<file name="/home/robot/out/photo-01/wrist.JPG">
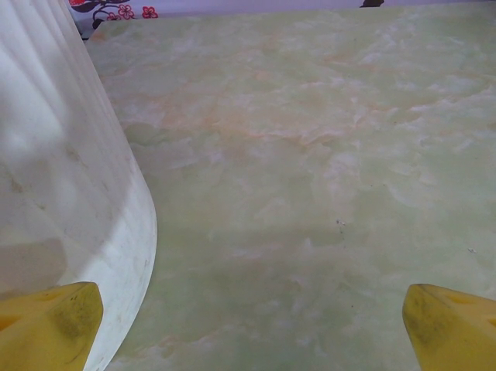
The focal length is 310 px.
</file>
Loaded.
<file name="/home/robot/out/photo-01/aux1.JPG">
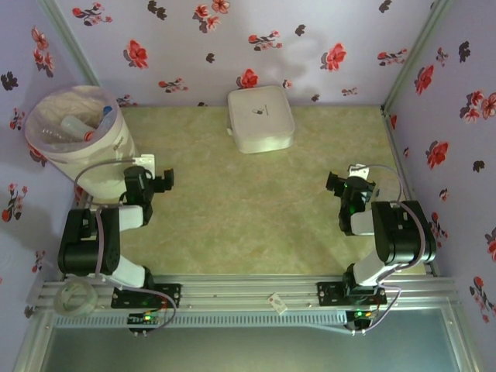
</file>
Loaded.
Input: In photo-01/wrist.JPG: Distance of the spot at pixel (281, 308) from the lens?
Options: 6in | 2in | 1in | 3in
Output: 6in
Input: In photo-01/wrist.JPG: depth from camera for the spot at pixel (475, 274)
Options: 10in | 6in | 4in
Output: 6in
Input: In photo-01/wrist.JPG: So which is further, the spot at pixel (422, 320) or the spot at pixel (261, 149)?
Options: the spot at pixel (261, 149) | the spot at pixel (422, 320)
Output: the spot at pixel (261, 149)
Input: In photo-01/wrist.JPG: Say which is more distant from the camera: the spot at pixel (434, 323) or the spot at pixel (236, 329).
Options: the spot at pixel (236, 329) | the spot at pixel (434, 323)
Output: the spot at pixel (236, 329)
